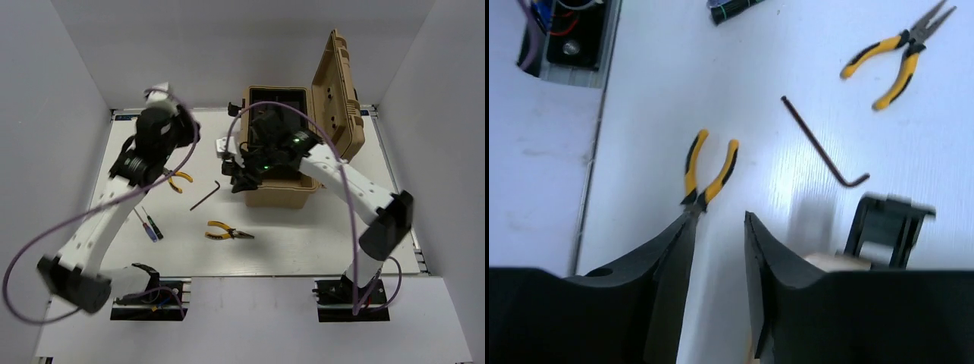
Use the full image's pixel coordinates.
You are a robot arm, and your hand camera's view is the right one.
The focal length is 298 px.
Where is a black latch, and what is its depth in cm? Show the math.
Pixel: (887, 228)
Edges: (854, 219), (917, 239)
Size in pixels = sqrt((917 - 854)^2 + (239 - 219)^2) = 66 px
Physical size: about 5.0 cm
Depth = focal length * physical size / size in pixels = 298 * 5.0 / 66 = 22.6 cm
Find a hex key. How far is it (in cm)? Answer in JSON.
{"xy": [818, 144], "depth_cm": 37.2}
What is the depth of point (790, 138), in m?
0.37
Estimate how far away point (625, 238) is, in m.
0.38
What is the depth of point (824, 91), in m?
0.37
